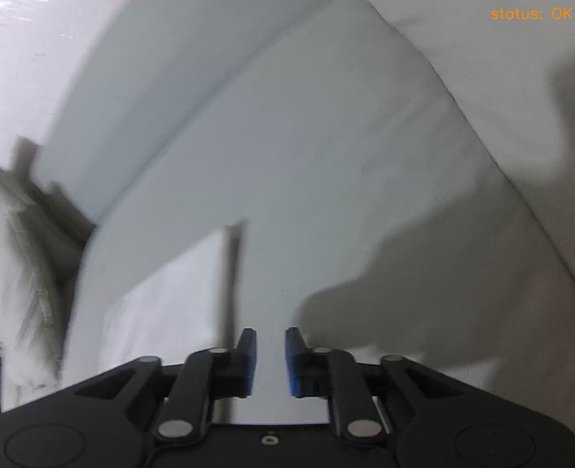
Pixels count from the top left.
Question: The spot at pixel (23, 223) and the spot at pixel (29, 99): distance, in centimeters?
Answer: 34

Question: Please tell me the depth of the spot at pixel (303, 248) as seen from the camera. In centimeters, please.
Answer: 21

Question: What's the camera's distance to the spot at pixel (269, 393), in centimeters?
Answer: 17

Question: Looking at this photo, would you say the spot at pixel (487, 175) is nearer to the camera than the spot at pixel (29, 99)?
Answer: Yes.

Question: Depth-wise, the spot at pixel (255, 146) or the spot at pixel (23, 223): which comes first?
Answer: spot at pixel (255, 146)

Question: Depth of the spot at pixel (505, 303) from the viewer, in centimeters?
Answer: 12

